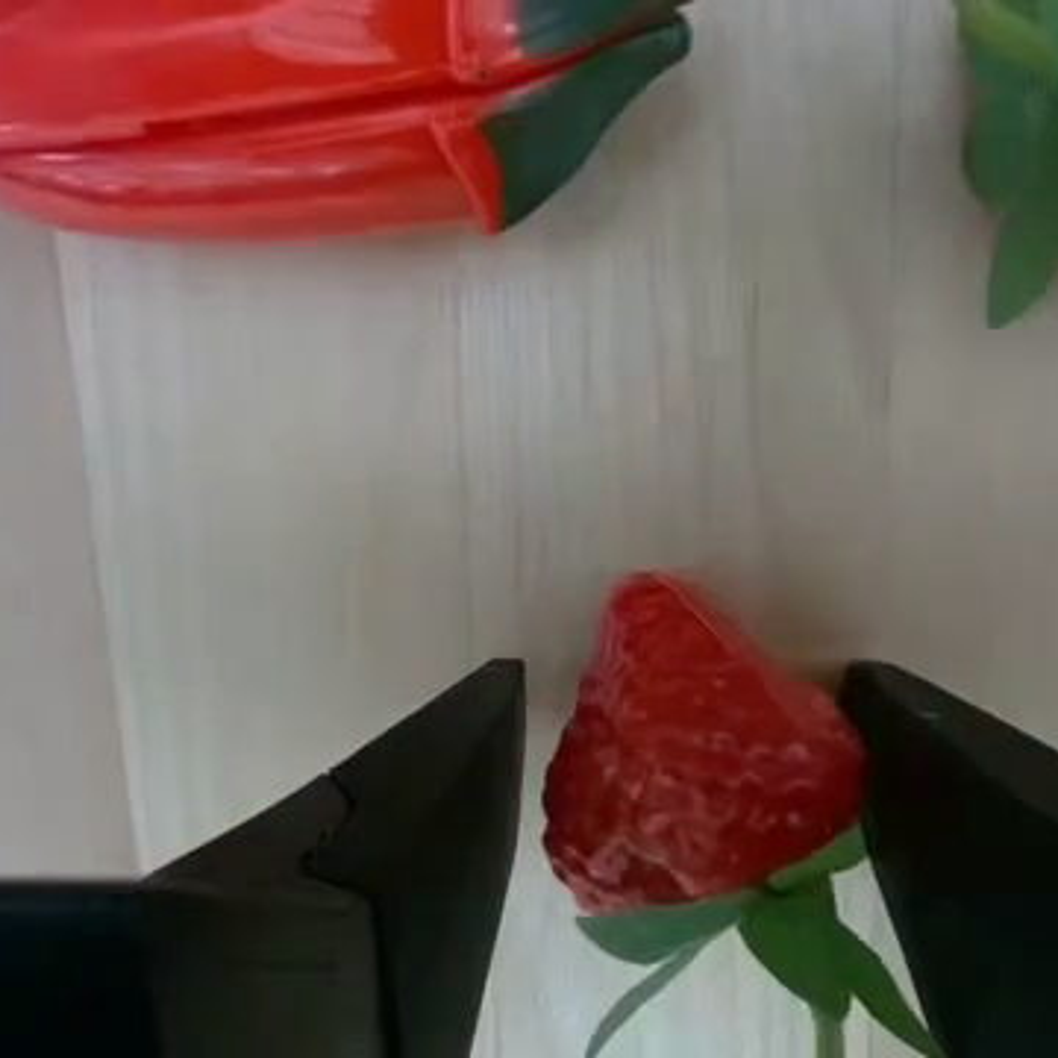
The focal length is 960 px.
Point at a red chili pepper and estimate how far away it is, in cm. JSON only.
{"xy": [218, 119], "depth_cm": 7.3}
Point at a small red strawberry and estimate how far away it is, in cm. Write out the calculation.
Pixel: (686, 780)
Opposite edges: (550, 862), (861, 800)
Apparent size = sqrt((861 - 550)^2 + (862 - 800)^2) = 317 px
Actual size: about 2.9 cm
Depth = focal length * actual size / apparent size = 960 * 2.9 / 317 = 8.8 cm
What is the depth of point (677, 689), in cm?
8.9
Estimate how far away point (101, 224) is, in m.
0.082
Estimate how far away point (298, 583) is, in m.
0.109
